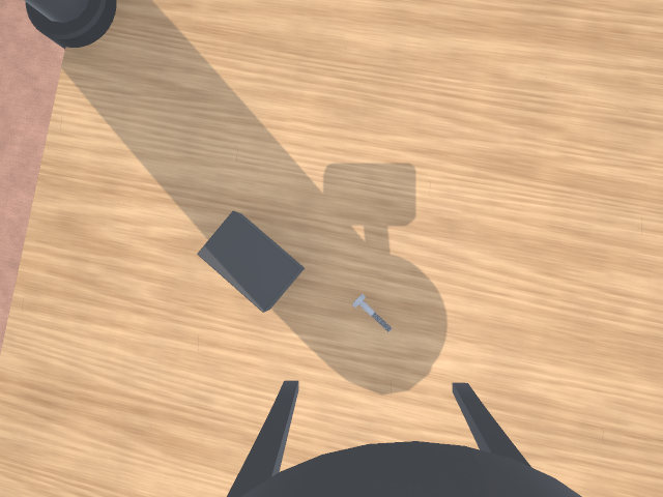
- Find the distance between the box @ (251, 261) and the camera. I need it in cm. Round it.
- about 40 centimeters
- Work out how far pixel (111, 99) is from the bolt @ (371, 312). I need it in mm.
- about 350 millimeters
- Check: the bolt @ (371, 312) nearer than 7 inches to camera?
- no
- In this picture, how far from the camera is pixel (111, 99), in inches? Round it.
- about 18 inches
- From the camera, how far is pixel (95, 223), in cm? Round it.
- about 45 centimeters
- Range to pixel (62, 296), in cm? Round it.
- about 45 centimeters
